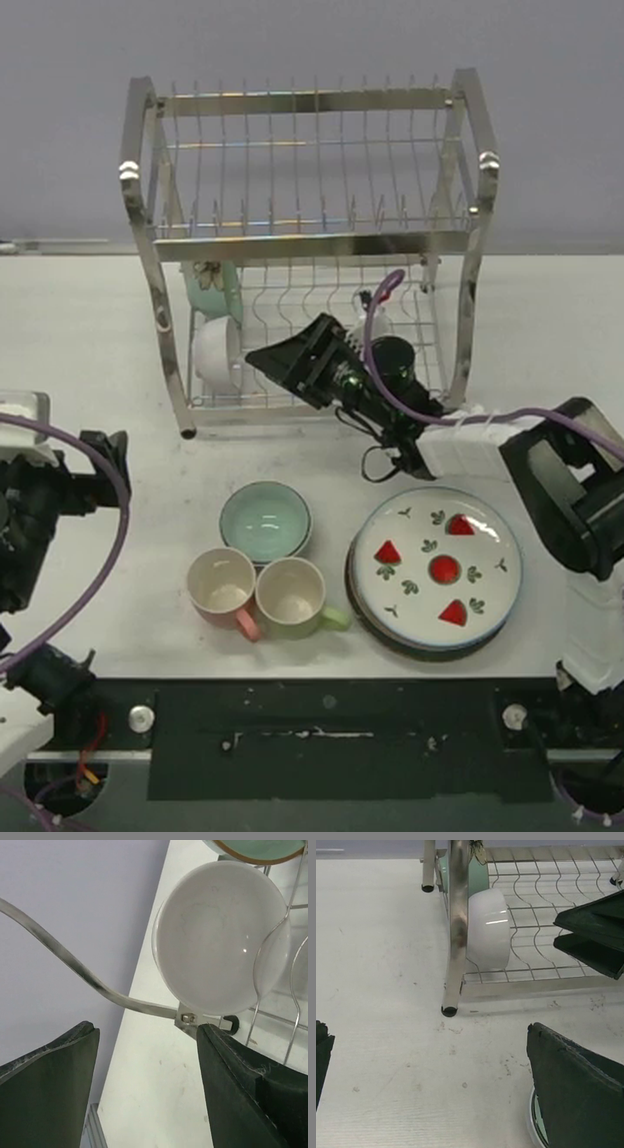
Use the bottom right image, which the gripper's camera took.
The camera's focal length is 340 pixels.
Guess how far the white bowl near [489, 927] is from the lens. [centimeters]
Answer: The white bowl near [489, 927] sits about 41.4cm away.
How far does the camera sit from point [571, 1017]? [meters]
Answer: 0.509m, roughly.
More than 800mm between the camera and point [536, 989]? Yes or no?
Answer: no
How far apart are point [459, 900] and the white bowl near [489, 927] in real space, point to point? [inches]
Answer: They're about 3.2in apart.
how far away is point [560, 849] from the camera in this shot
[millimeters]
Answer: Roughly 694mm from the viewpoint.
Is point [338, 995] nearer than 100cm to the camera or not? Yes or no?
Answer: yes
